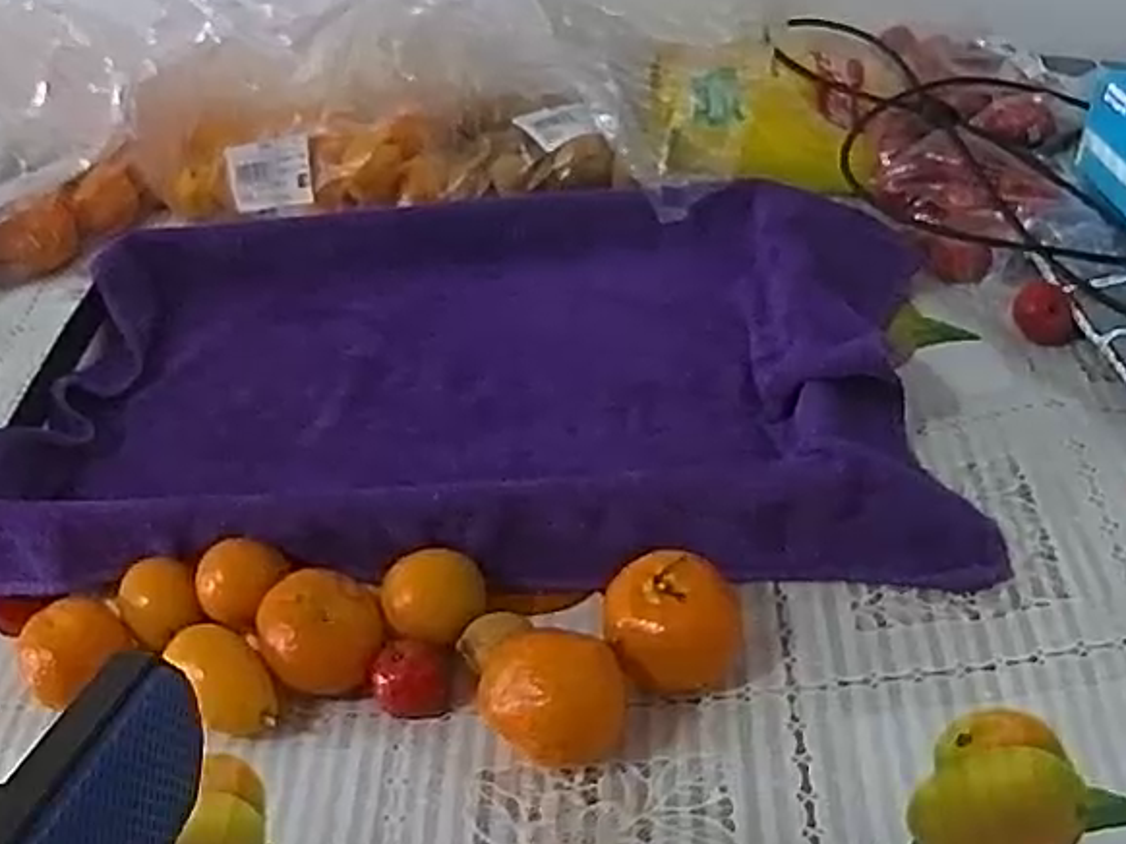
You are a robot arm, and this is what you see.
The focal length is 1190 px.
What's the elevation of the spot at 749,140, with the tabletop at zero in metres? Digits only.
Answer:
0.037
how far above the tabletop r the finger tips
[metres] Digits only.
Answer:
0.190
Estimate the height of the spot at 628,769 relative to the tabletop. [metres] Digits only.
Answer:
0.000
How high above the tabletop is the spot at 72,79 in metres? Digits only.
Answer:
0.122
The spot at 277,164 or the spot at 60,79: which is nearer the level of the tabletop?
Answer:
spot at 277,164
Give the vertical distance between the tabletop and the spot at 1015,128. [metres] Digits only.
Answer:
0.038
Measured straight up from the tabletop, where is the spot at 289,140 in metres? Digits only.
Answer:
0.045
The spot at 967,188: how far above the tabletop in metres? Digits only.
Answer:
0.031
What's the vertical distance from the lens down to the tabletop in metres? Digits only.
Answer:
0.293
